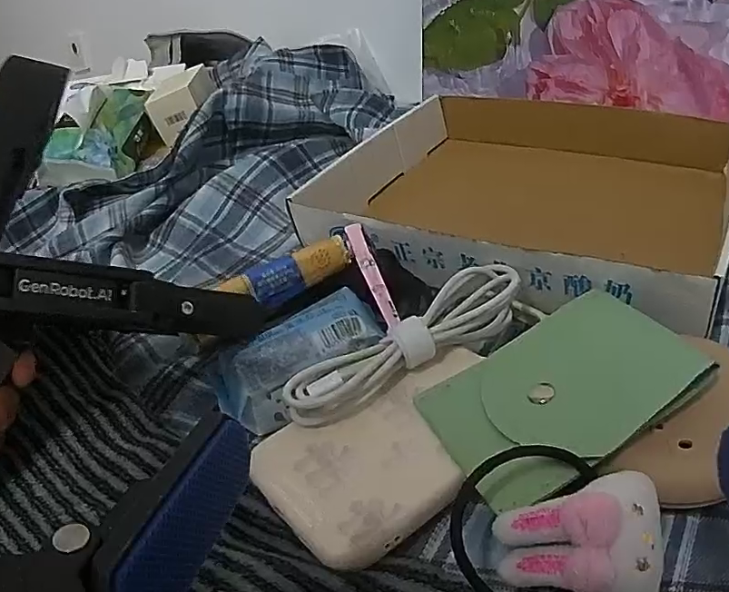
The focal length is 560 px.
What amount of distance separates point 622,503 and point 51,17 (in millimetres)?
1333

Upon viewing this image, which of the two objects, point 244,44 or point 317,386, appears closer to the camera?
point 317,386

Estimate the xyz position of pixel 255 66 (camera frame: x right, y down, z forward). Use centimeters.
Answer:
(-11.6, -22.3, 51.6)

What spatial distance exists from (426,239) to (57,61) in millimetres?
1190

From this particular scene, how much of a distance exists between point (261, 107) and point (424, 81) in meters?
0.158

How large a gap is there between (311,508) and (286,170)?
31.2 cm

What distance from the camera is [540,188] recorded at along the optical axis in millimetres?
359

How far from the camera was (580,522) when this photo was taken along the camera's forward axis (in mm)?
140

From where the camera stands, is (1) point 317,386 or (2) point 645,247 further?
(2) point 645,247

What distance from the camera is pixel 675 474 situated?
0.156m

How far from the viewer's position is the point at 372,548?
16.8 centimetres

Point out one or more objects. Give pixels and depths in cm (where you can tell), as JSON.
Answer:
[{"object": "white coiled cable", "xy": [408, 340]}, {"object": "blue tissue pack", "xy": [291, 349], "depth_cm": 24.0}, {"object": "beige pouch", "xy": [345, 487], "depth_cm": 19.0}, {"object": "box", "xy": [554, 198], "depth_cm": 34.6}, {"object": "pink bunny hair tie", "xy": [581, 536]}, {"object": "green snap pouch", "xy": [563, 389], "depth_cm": 19.1}]

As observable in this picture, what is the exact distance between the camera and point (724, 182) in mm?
314

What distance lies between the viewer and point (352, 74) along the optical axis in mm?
544

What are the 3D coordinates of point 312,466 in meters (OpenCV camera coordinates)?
(-0.021, 0.063, 0.201)

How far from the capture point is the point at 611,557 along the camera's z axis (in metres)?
0.132

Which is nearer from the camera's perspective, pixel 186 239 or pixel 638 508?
pixel 638 508

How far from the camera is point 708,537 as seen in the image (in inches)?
5.79
